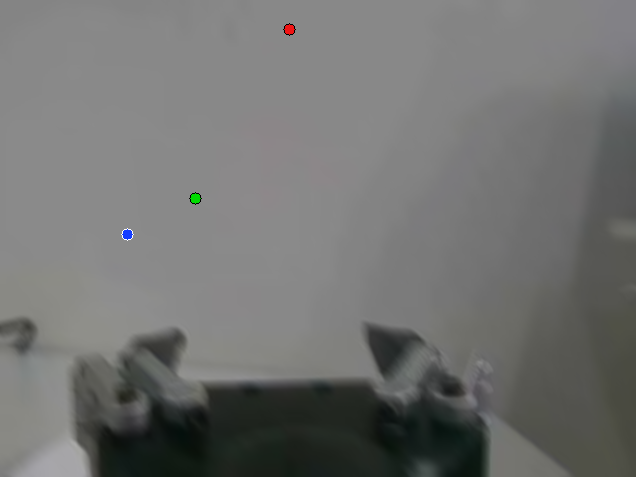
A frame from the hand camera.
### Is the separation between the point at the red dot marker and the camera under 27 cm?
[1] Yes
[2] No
2

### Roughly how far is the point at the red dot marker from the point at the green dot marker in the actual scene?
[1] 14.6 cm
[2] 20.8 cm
2

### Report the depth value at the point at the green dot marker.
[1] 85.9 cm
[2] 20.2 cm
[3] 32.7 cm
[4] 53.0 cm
4

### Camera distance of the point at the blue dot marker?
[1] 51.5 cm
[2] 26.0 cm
1

